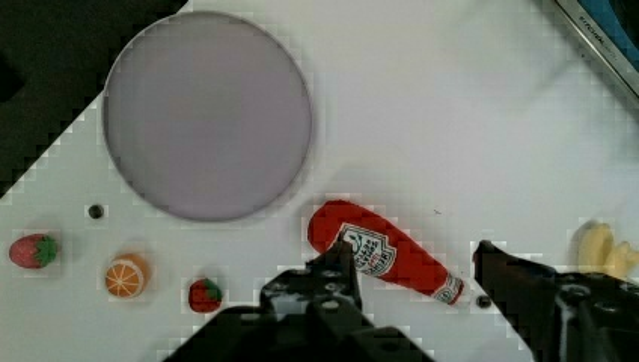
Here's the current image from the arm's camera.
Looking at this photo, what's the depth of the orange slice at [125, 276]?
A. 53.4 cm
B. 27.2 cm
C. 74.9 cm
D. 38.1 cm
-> A.
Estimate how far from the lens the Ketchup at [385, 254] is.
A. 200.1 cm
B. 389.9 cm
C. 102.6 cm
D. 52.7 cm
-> D.
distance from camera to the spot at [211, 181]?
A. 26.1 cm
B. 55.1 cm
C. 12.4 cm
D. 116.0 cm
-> B.
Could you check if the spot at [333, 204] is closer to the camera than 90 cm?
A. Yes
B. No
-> A.
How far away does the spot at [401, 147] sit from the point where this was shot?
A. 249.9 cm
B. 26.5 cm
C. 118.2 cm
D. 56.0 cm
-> D.
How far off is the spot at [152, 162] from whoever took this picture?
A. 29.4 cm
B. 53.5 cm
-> B.
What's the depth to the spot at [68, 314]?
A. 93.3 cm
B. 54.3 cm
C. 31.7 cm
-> B.
